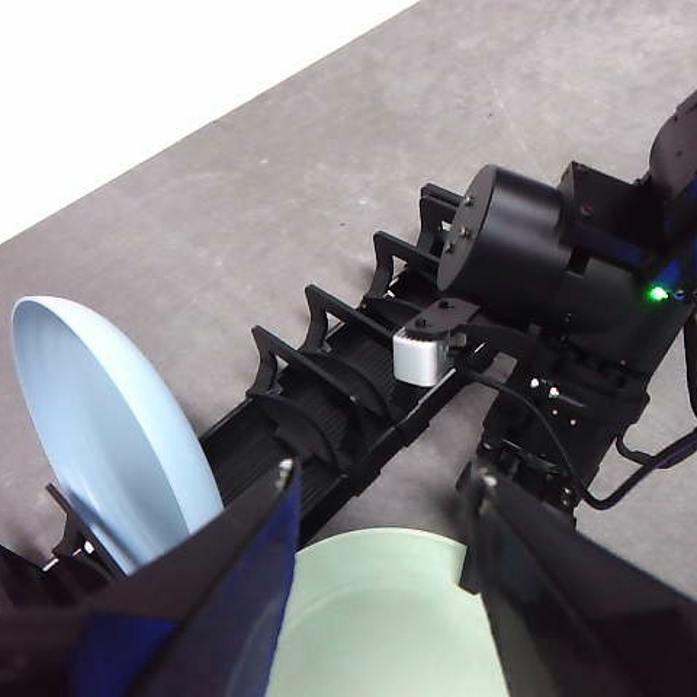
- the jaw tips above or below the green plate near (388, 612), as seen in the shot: Above
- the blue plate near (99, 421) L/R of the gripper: Left
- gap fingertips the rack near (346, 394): 0.293 metres
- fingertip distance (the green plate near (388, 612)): 0.295 metres
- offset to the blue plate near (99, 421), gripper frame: Left: 0.174 metres; down: 0.111 metres; forward: 0.257 metres
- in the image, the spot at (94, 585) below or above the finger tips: Below
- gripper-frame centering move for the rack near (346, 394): Left: 0.025 metres; down: 0.101 metres
